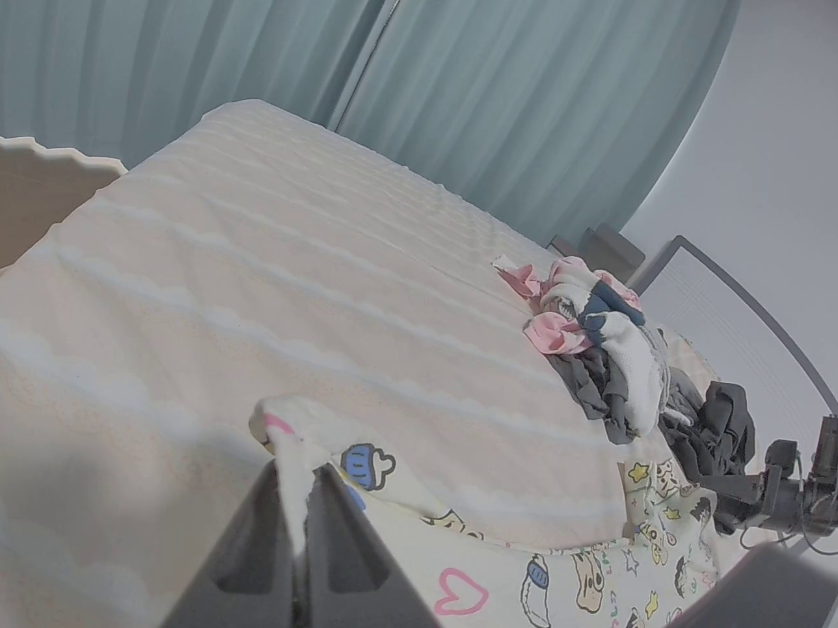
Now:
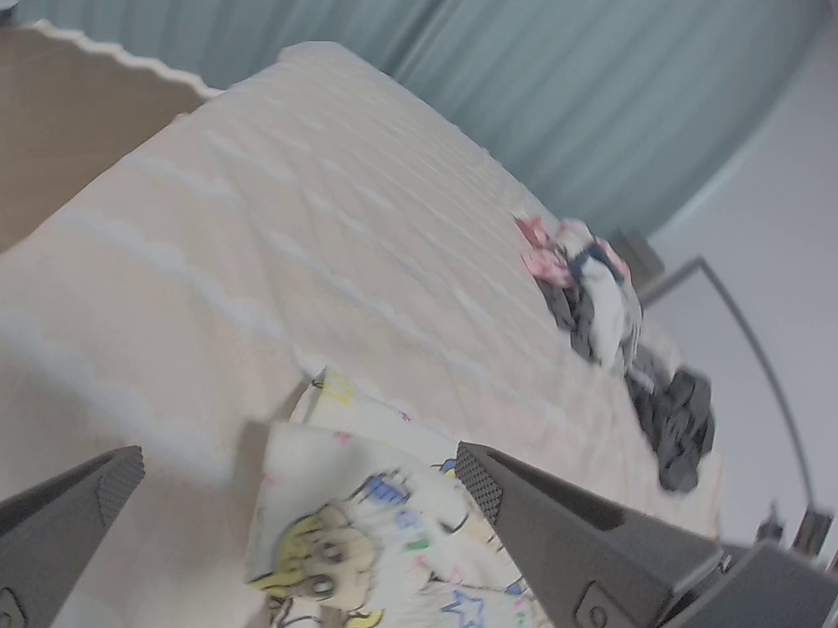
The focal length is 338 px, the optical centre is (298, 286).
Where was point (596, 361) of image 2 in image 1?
[635, 435]
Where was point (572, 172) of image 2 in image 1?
[534, 184]
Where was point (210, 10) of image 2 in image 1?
[121, 85]
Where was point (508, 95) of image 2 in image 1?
[454, 119]
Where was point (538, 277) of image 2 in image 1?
[551, 355]
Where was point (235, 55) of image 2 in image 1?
[156, 130]
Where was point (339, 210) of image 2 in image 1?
[243, 426]
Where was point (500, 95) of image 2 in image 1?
[445, 121]
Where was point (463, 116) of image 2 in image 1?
[410, 151]
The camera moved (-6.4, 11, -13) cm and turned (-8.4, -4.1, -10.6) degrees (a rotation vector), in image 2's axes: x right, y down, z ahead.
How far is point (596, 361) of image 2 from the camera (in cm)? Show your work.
In image 1: (635, 435)
Lens distortion: too large to triangulate
Depth by eye ≈ 44.0 cm
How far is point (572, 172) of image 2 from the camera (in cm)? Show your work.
In image 1: (534, 184)
Lens distortion: too large to triangulate
Depth by eye ≈ 124.5 cm
